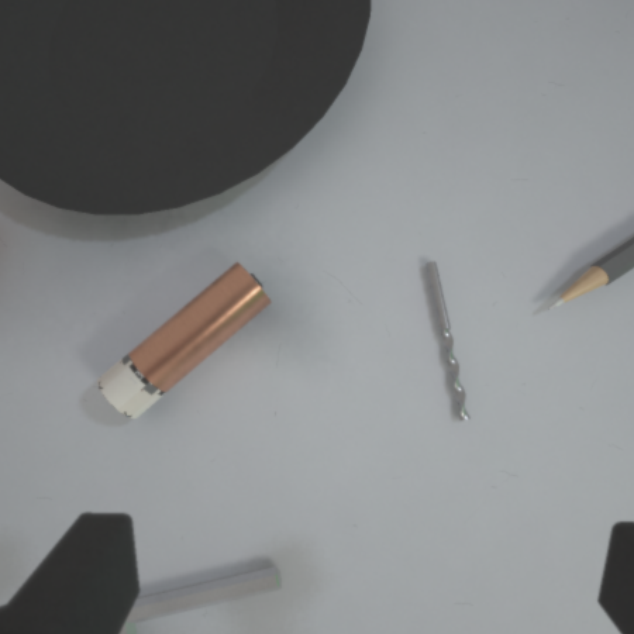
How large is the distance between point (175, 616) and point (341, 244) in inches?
6.18

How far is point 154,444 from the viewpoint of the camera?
0.594 feet

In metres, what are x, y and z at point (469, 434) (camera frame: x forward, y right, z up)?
(0.171, 0.057, -0.044)

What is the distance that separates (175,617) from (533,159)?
0.228 meters

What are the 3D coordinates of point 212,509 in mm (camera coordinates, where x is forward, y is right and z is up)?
(172, -40, -74)

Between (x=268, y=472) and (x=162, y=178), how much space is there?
0.129 m

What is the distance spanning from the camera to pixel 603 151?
0.644 feet

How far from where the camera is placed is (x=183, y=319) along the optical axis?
17.2 cm

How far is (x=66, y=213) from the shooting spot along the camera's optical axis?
0.700ft

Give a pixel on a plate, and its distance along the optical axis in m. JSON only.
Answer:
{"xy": [148, 68], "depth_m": 0.225}

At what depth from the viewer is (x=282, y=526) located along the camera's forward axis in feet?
0.552

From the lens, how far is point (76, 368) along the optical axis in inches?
7.59

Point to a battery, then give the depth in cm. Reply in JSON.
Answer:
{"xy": [183, 341], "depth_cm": 17.0}

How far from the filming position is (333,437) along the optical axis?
175mm

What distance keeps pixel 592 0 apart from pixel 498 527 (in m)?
0.227

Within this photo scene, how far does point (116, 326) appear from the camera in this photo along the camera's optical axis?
0.196 m
